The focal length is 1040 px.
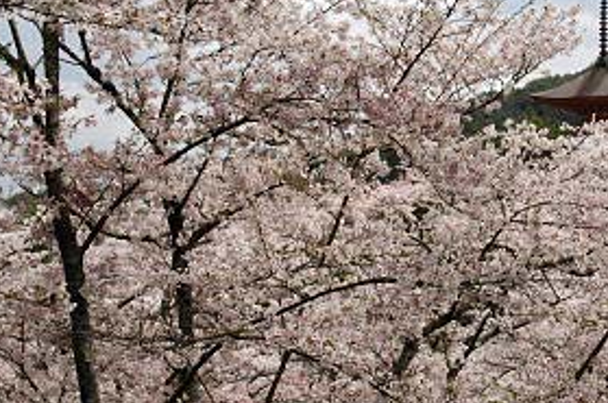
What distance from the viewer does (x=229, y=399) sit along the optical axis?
7.38m

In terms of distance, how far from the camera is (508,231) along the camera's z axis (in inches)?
303

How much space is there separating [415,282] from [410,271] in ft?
0.36

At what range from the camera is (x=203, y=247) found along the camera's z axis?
783 cm

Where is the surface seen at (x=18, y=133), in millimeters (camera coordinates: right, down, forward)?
(-1366, -327, 5137)

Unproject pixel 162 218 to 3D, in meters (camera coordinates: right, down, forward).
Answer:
(-0.99, 0.12, 7.45)

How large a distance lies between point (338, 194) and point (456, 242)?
0.88 m

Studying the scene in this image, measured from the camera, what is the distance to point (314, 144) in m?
5.85

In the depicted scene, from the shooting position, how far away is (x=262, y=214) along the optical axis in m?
7.23

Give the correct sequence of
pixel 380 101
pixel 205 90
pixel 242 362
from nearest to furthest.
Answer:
pixel 380 101 → pixel 205 90 → pixel 242 362

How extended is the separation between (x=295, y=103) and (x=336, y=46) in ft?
3.06

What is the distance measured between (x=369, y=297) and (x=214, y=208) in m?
1.25

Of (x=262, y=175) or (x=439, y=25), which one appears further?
(x=439, y=25)

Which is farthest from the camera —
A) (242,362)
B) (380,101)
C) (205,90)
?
(242,362)

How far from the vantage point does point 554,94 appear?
90.4ft

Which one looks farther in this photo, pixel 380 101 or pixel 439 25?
pixel 439 25

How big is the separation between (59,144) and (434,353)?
4.58m

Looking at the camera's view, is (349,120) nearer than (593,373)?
Yes

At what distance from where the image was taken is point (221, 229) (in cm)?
801

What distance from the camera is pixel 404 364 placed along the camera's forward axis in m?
7.46

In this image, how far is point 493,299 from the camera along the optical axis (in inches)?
269

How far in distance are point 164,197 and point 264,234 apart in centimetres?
125

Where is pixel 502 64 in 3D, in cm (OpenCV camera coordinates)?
(191, -132, 989)
